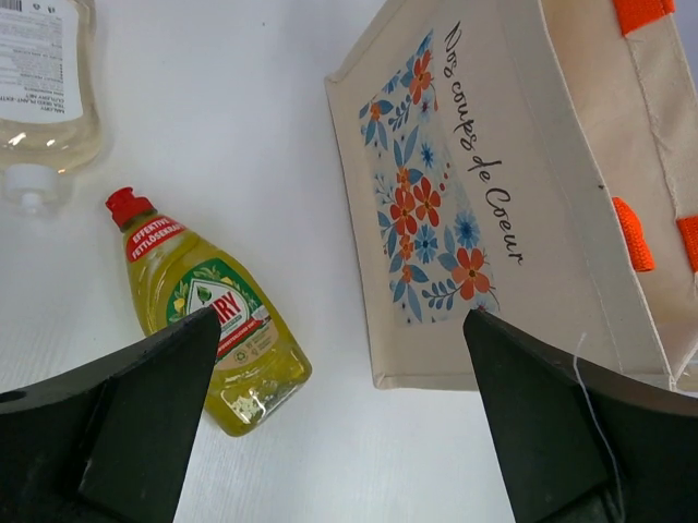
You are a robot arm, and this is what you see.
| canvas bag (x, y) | (480, 208) |
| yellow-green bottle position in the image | (242, 324) |
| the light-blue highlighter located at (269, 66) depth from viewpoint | light-blue highlighter not visible |
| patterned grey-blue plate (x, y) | not in view |
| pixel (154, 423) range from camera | 98mm |
